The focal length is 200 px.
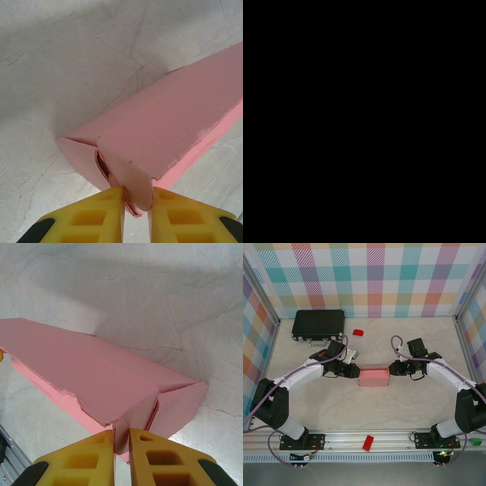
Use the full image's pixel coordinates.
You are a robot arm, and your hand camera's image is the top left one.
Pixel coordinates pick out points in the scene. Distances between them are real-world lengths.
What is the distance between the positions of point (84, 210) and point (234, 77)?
0.09m

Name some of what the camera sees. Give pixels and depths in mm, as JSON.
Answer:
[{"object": "top panel", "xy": [192, 111], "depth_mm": 85}]

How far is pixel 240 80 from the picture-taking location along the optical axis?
0.09m

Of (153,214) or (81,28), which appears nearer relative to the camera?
(153,214)

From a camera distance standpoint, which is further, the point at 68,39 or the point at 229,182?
the point at 229,182

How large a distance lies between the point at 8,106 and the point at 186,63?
8.20 inches

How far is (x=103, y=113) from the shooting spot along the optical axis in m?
0.20

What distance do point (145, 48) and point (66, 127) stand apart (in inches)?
4.94

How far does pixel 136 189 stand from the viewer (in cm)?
7.8

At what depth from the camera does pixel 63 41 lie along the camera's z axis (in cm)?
18.6

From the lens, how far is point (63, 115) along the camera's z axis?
0.607ft

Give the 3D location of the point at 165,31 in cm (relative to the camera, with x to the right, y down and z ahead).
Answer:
(5.5, -11.1, 24.2)

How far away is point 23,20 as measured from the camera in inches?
6.74

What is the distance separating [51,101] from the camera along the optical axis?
0.18 m

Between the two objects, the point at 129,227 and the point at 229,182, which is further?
the point at 229,182

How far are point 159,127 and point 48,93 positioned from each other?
129 millimetres

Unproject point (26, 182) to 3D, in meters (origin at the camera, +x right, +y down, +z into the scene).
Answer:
(-0.080, 0.051, 0.171)

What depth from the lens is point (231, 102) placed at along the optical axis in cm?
8.2
